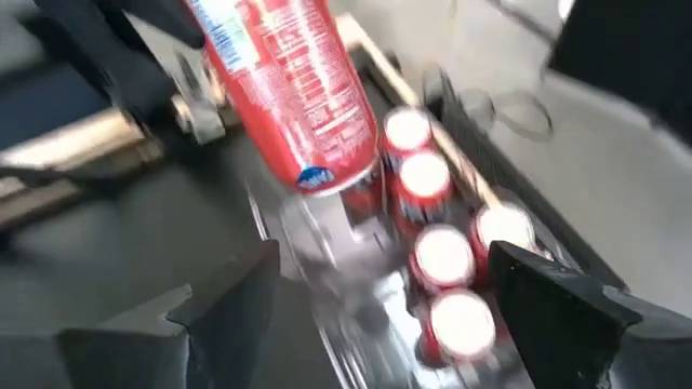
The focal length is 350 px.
the spot at (x=133, y=117) camera depth (mm) ... 522
the spot at (x=32, y=191) camera distance (mm) ... 589
depth to the spot at (x=170, y=364) (mm) ... 53
farther of the spot at (x=69, y=215) and the spot at (x=437, y=191) ... spot at (x=69, y=215)
range to the spot at (x=443, y=209) (mm) ... 417
d(the spot at (x=110, y=202), the spot at (x=437, y=191)) (mm) ... 533
viewer distance to the spot at (x=110, y=202) (mm) ... 581
